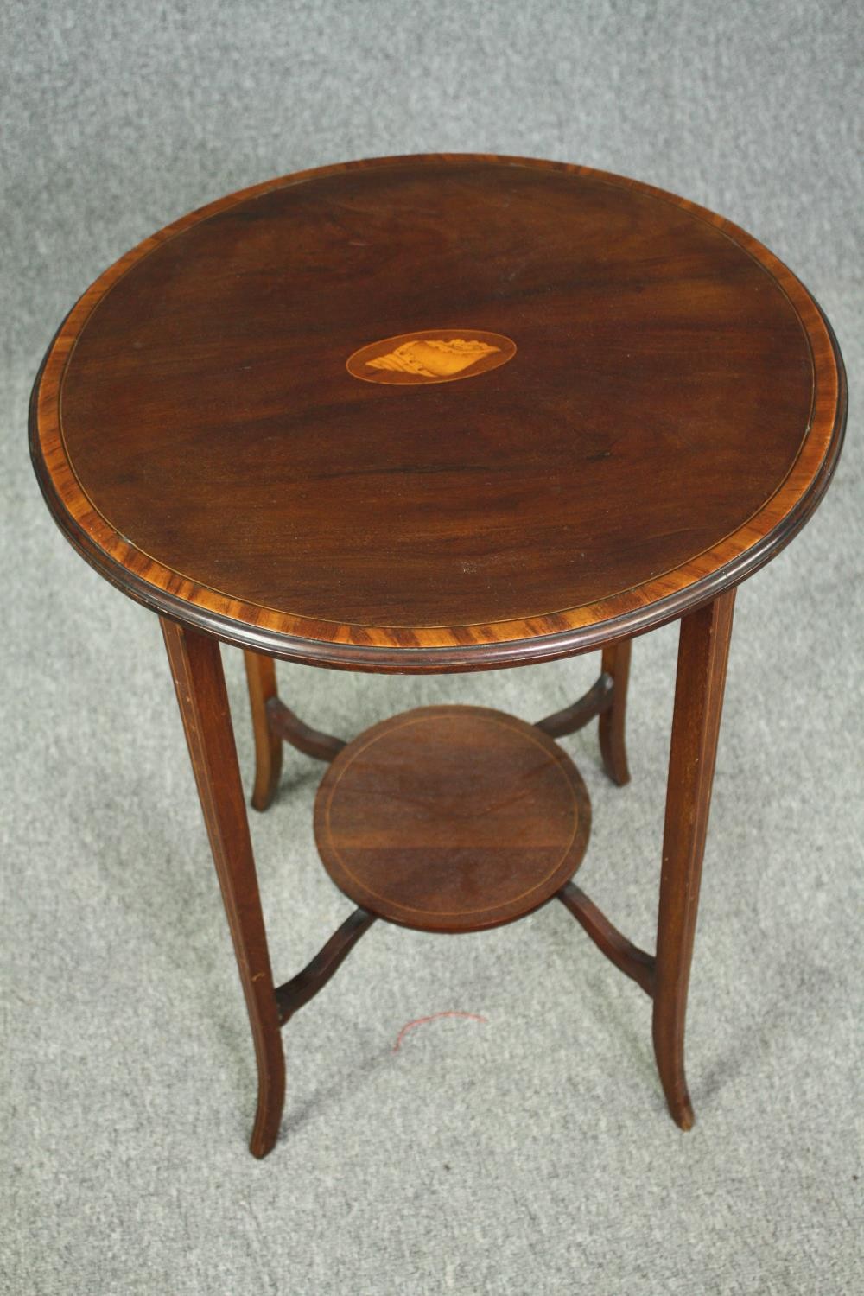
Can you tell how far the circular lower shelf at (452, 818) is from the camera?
About 1.905 m.
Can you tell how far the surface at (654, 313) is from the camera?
About 1.653 m.
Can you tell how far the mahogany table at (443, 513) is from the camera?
About 1.492 m.
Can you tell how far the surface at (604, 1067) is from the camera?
About 1.866 m.
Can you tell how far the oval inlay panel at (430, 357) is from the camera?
About 1.631 m.
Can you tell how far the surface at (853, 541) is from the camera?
About 2.387 m.
